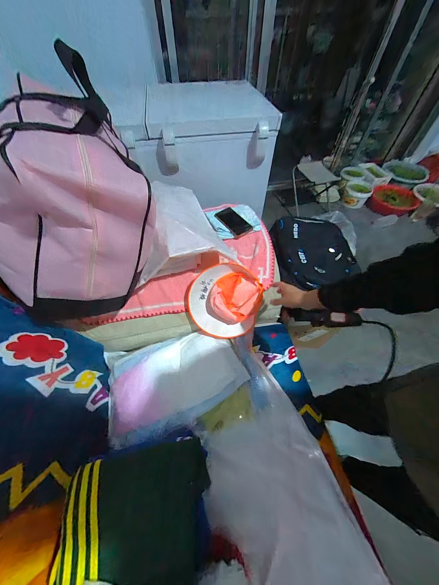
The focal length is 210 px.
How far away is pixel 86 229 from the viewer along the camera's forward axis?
0.376m

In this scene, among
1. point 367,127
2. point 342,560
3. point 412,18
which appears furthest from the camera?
point 367,127

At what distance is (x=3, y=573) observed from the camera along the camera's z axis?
1.082ft

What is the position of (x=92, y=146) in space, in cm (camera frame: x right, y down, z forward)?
(-22.4, -25.9, 37.2)

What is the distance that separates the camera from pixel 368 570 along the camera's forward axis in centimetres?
45.9

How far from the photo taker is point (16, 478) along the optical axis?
14.93 inches

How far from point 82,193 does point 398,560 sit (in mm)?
1262

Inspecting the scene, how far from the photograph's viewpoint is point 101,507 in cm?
40.6

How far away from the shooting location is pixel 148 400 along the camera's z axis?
1.934ft

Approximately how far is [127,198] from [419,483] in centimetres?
72.3

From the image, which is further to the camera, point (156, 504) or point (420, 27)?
point (420, 27)

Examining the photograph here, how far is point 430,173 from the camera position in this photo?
187.7 cm

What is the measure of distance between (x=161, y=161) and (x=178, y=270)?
0.498m

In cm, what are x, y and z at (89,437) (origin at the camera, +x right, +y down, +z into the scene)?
(-33.4, 37.3, 54.0)

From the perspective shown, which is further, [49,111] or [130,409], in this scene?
[130,409]

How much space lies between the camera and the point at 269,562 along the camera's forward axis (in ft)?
1.530

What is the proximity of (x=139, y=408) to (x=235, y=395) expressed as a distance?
0.885 feet

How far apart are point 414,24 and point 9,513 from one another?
3085mm

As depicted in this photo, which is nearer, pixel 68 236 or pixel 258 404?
pixel 68 236

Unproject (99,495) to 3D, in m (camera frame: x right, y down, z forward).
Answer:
(-0.239, 0.403, 0.417)

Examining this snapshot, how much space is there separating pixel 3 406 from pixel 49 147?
47.0 cm

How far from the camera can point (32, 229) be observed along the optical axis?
359mm

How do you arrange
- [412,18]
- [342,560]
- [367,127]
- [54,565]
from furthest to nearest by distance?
1. [367,127]
2. [412,18]
3. [342,560]
4. [54,565]
